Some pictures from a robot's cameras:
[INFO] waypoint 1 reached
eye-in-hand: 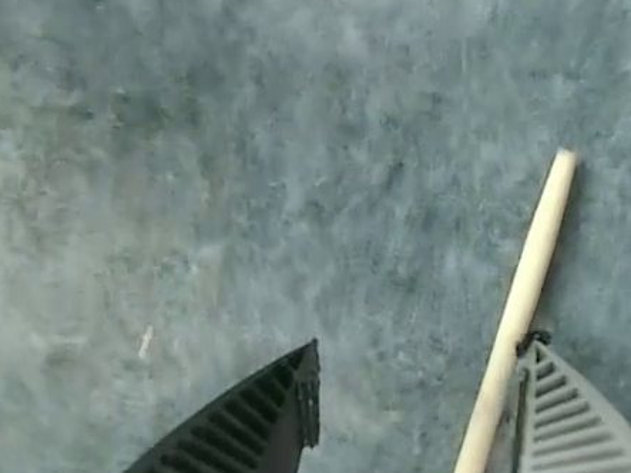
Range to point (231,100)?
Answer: 14 cm
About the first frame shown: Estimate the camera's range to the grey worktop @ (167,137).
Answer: 14 cm
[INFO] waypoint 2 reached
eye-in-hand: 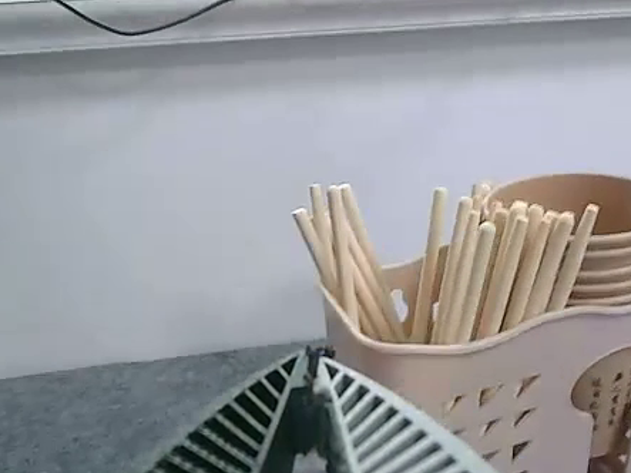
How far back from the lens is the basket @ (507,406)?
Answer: 24 cm
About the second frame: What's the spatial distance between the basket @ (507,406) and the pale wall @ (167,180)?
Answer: 31 cm
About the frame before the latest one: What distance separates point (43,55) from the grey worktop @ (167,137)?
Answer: 3 cm
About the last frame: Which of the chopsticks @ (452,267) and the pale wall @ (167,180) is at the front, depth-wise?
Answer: the chopsticks
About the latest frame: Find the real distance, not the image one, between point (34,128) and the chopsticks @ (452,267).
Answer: 33 cm
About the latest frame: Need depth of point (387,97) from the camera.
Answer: 46 cm
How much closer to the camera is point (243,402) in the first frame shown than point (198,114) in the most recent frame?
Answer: 34 cm
